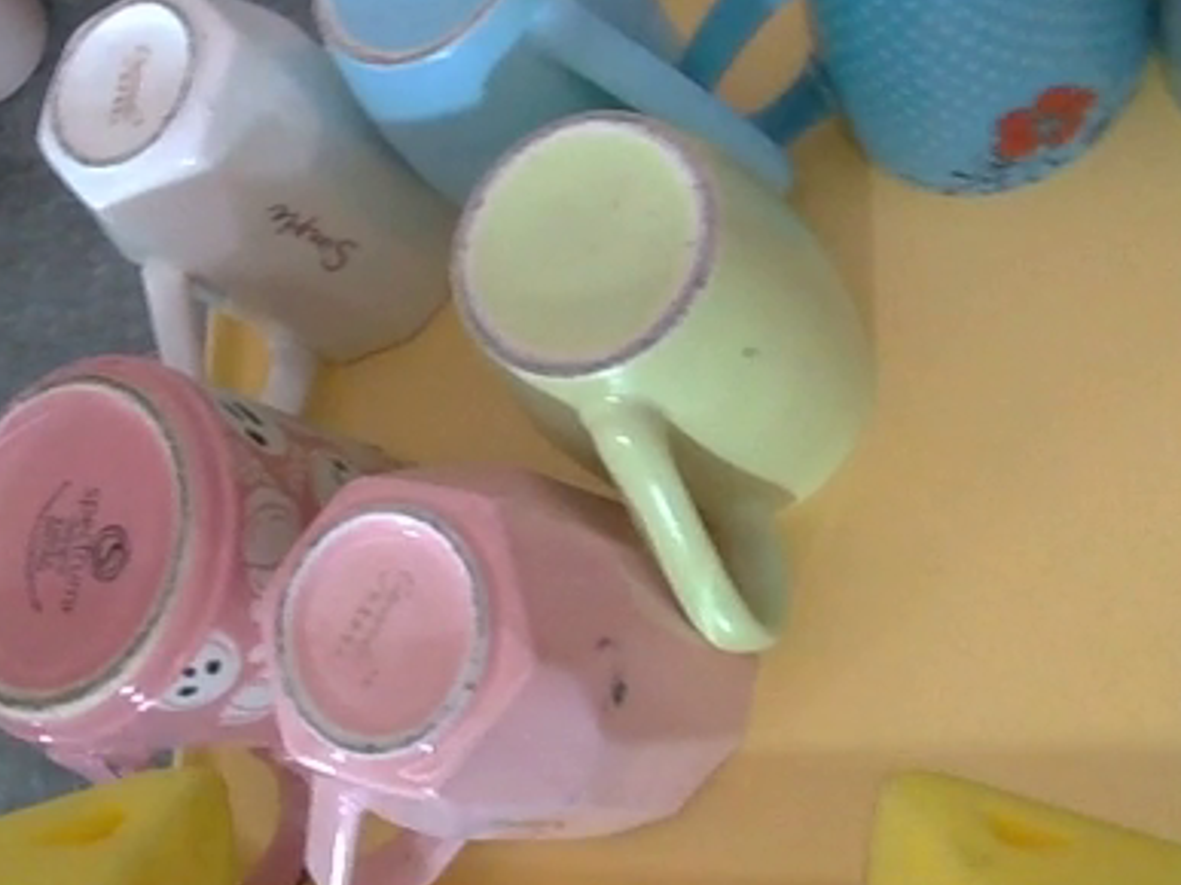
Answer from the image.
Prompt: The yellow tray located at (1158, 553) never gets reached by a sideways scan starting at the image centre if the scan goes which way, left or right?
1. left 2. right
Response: 1. left

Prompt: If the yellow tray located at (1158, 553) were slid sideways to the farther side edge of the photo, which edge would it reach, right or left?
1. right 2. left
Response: 2. left

